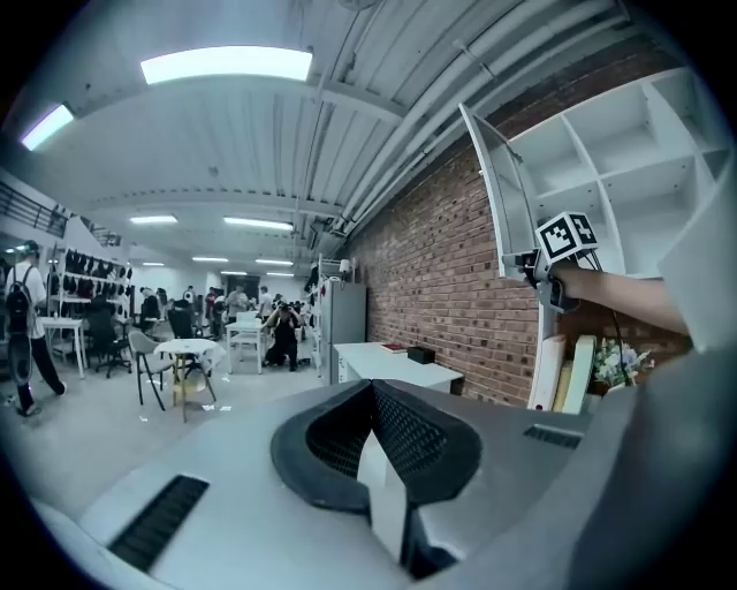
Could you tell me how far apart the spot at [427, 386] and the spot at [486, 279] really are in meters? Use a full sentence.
The vector from the spot at [427, 386] to the spot at [486, 279] has a length of 0.72 m.
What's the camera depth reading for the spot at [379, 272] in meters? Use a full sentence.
The distance between the lens and the spot at [379, 272] is 2.23 m.
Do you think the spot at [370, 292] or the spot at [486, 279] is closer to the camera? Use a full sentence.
Weighing the spot at [370, 292] against the spot at [486, 279] for camera distance, the nearer is the spot at [486, 279].
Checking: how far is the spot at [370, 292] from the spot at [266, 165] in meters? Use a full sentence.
distance from the spot at [370, 292] to the spot at [266, 165] is roughly 2.20 m
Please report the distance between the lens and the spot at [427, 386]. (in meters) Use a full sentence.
The picture puts the spot at [427, 386] at a depth of 0.89 m.
